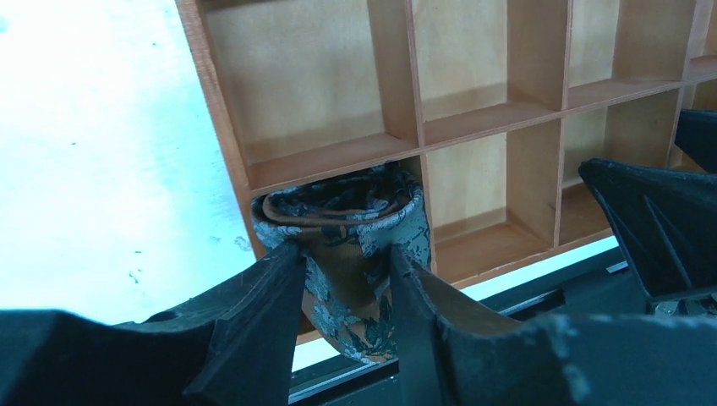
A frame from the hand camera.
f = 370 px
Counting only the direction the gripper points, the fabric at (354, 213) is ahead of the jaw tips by 0.011m.
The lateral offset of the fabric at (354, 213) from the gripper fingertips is 0.004m right.
